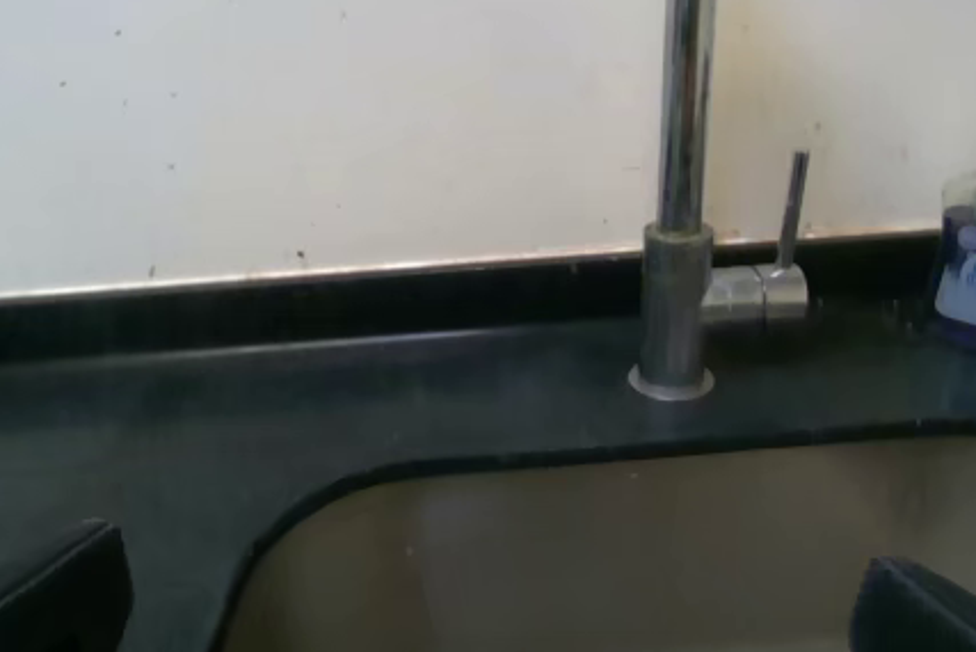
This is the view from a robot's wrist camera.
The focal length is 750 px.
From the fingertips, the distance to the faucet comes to 33.9 cm.
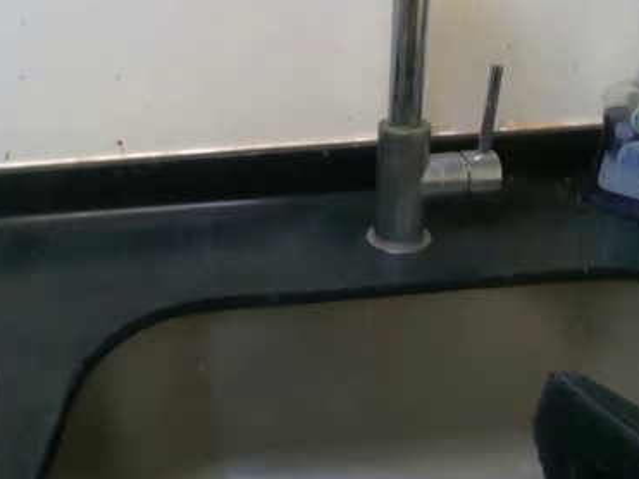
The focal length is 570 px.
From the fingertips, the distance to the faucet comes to 33.9 cm.
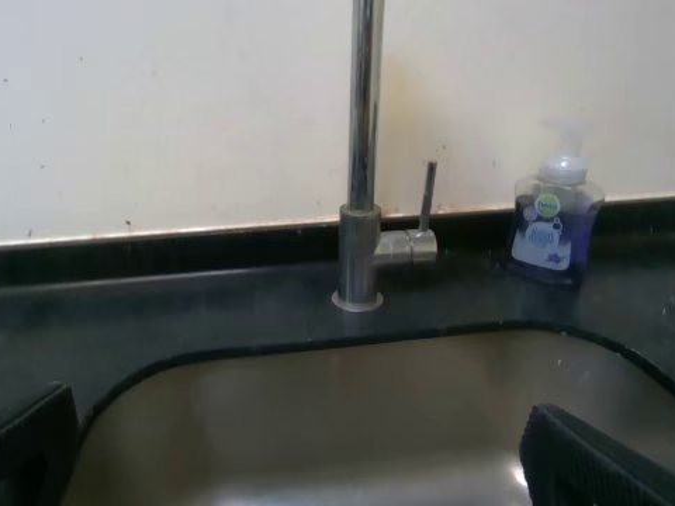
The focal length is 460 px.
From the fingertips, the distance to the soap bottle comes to 44.5 cm.
